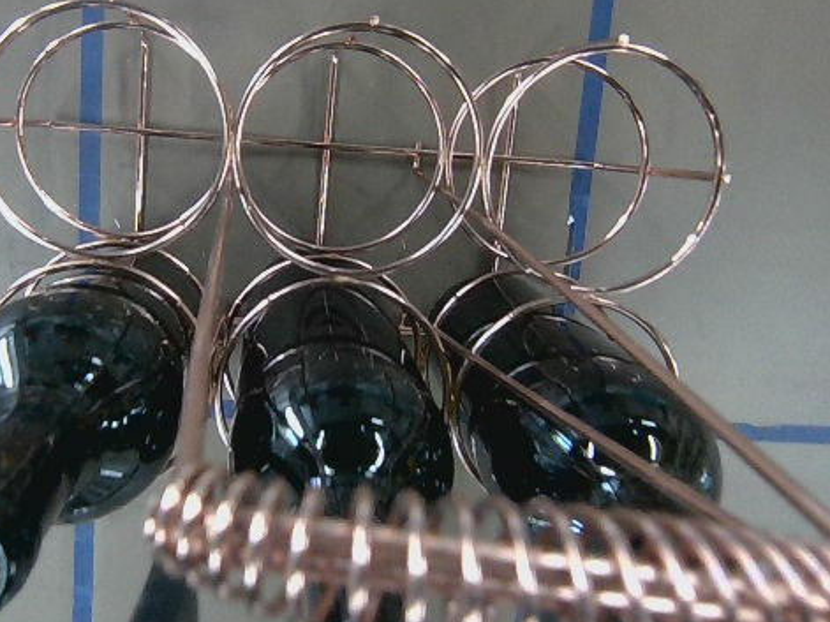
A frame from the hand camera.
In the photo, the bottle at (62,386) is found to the left of the gripper.
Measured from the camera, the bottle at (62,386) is 21.9 cm away.
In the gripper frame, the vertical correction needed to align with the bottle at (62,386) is 2.7 cm up.
